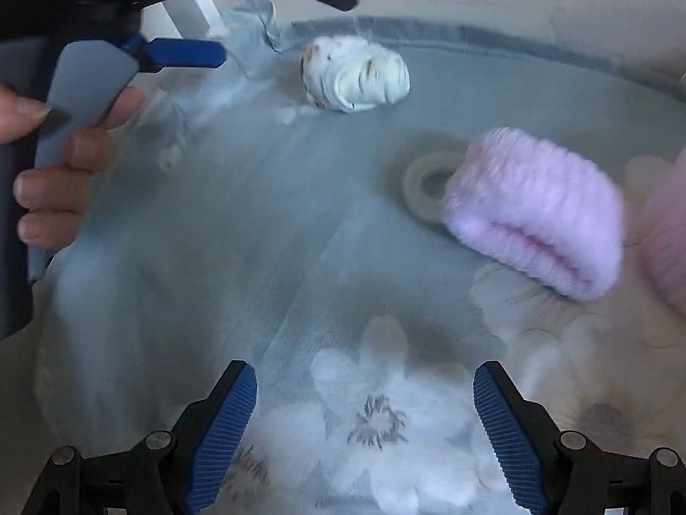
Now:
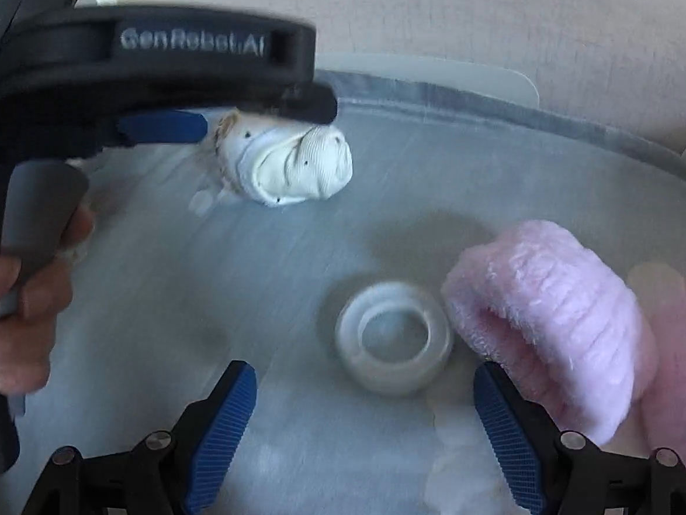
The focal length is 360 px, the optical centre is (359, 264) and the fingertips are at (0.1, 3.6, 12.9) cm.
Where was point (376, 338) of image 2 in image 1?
[430, 185]
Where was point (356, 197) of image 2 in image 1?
[415, 108]
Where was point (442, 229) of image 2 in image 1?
[476, 129]
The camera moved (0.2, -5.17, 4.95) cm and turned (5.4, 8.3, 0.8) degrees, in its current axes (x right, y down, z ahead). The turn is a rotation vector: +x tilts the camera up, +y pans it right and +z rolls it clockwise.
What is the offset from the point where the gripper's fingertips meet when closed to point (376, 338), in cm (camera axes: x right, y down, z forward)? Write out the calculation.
Match in image 1: (430, 185)
Lens distortion: small
Without the rotation = (430, 185) rotated by (-5.4, -8.3, -0.8) degrees = (375, 220)
Disparity in y = 220 − 338 = -118 px
Pixels from centre = 220 − 264 = -44 px
Depth = (focal length × move down − pixels from centre × move ahead) / disparity = (360 × (-5.17) − (-44) × 4.95) / (-118) = (-1861.2 − (-217.8)) / (-118) = -1643.4 / (-118) = 13.9 cm
Right of the camera = (x − centre x) × depth / focal length = (376 − 359) × 13.9 / 360 = 0.7 cm
Down from the camera = (y − centre y) × depth / focal length = (338 − 264) × 13.9 / 360 = 2.9 cm
From the fingertips = (right, down, depth) − fingertips = (0.7, 2.9, 13.9) − (0.1, 3.6, 12.9) = (0.6, -0.7, 1.0) cm
If I closed now, would that point be between the fingertips? maybe
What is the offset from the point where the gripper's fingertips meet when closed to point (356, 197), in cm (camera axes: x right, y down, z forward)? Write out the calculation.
Match in image 1: (415, 108)
Lens distortion: too large to triangulate
Estimated depth ≈ 19.1 cm
Right of the camera = (x − centre x) × depth / focal length = (356 − 359) × 19.1 / 360 = -0.2 cm
Down from the camera = (y − centre y) × depth / focal length = (197 − 264) × 19.1 / 360 = -3.6 cm
From the fingertips = (right, down, depth) − fingertips = (-0.2, -3.6, 19.1) − (0.1, 3.6, 12.9) = (-0.3, -7.2, 6.2) cm
If I closed now, would that point be between the fingertips? no
